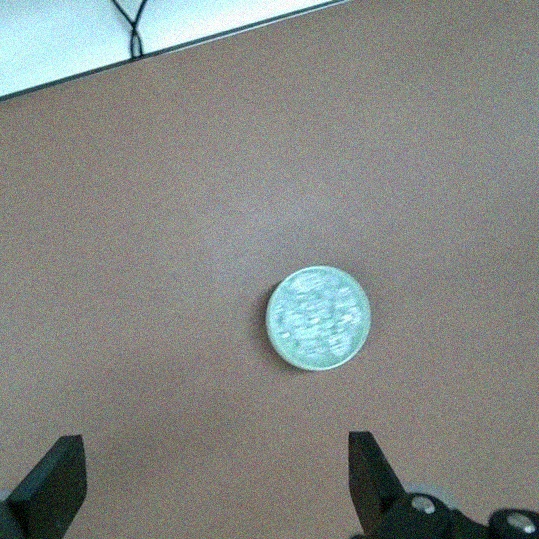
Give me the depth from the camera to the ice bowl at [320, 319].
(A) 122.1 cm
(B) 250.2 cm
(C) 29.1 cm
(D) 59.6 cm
(D)
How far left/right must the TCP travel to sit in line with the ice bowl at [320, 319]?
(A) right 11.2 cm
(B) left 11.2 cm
(A)
